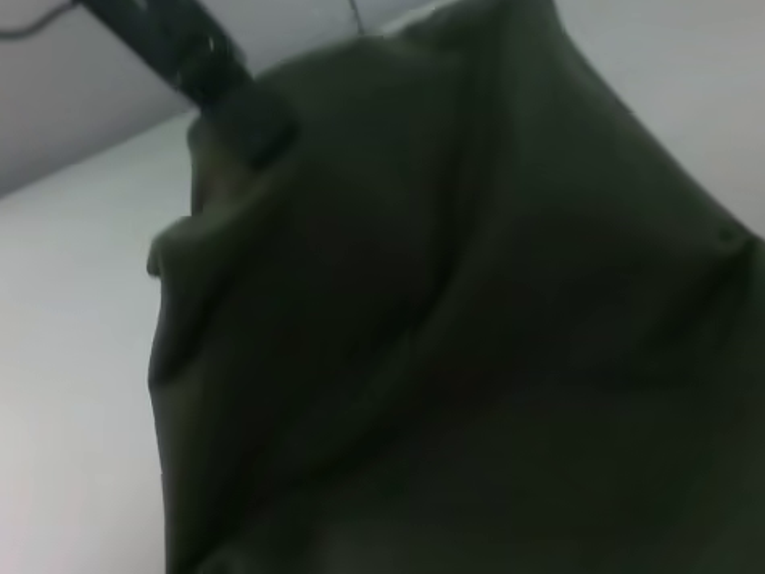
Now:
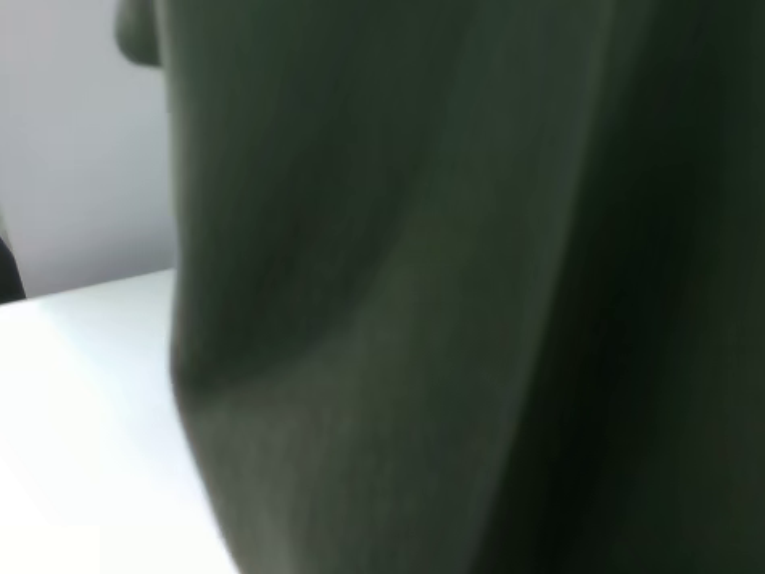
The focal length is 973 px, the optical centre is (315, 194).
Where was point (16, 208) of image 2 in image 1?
out of view
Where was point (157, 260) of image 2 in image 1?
[12, 184]
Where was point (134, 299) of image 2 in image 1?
out of view
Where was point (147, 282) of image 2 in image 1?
[6, 202]
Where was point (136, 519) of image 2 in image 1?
[32, 362]
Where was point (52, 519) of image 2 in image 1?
out of view
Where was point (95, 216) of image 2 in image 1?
out of view
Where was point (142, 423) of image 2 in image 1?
[24, 299]
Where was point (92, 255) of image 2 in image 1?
out of view
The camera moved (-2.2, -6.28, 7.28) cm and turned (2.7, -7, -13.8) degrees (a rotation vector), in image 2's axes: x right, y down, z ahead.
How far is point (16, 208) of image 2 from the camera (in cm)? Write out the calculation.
Same point in image 1: out of view, so can't triangulate
Depth ~ 67.1 cm
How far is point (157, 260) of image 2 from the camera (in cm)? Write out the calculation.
Same point in image 1: (12, 184)
Lens distortion: small
With the camera's turn undone = (12, 184) rotated by (-2.7, 7, 13.8) degrees = (143, 173)
Shift in y = 173 - 260 = -87 px
Pixels from centre = 173 - 194 = -21 px
Depth = (focal length * move down - pixels from centre * move ahead) / shift = (973 * (-6.28) - (-21) * 7.28) / (-87) = (-6110.44 - (-152.88)) / (-87) = -5957.56 / (-87) = 68.5 cm
